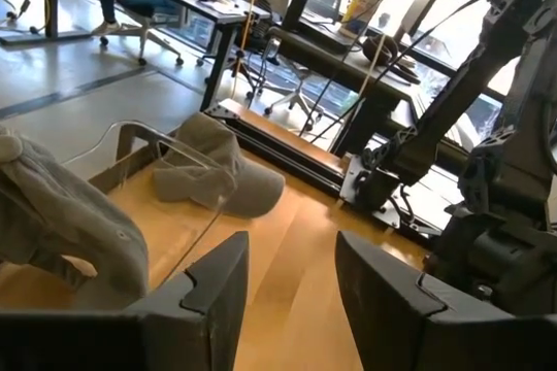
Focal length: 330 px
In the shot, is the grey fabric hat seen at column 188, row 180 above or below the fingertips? The grey fabric hat seen at column 188, row 180 appears above the fingertips in the shot.
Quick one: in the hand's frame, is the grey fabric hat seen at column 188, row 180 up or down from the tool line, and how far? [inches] Move 3.6 in down.
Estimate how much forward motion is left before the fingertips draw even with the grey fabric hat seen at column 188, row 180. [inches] Around 13.3 in to go.
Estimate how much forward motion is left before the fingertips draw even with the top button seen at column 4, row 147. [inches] Around 2.9 in to go.
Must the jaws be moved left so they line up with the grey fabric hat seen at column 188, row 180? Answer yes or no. Yes.
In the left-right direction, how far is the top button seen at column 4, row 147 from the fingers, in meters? Something like 0.145 m to the left.
